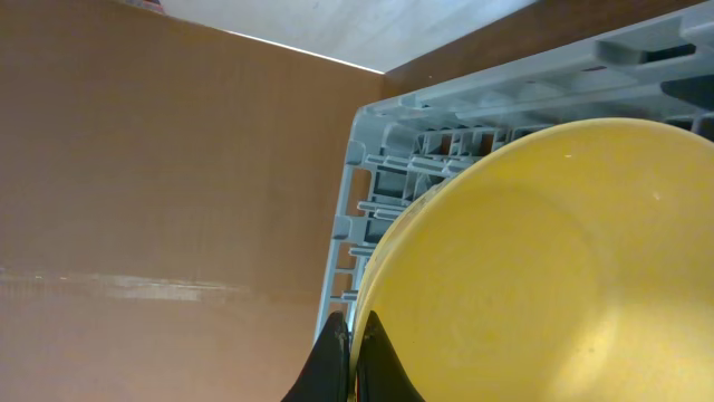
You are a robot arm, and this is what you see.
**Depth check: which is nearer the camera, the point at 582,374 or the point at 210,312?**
the point at 582,374

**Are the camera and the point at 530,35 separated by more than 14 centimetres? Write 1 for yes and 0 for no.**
1

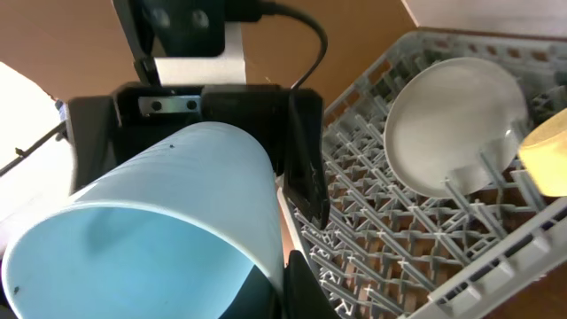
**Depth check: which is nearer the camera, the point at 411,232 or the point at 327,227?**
the point at 411,232

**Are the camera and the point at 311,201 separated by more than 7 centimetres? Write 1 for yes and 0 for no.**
1

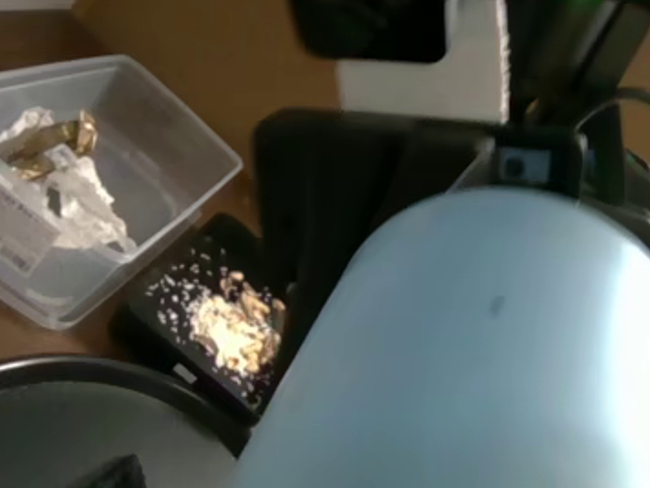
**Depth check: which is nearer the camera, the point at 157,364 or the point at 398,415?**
the point at 398,415

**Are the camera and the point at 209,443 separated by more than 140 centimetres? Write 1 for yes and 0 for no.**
0

